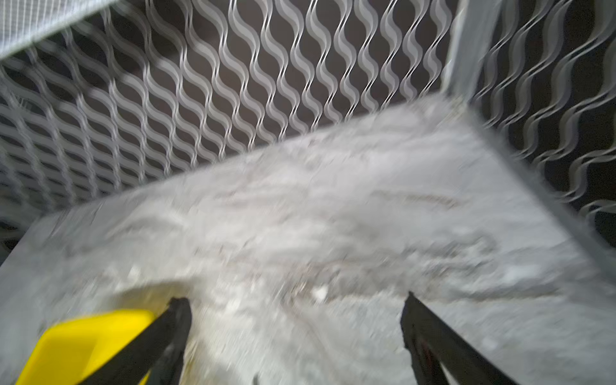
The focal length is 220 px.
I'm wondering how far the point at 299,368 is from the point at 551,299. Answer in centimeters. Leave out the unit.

28

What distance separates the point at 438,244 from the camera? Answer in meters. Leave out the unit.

0.28

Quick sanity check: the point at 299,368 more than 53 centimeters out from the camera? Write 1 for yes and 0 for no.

0

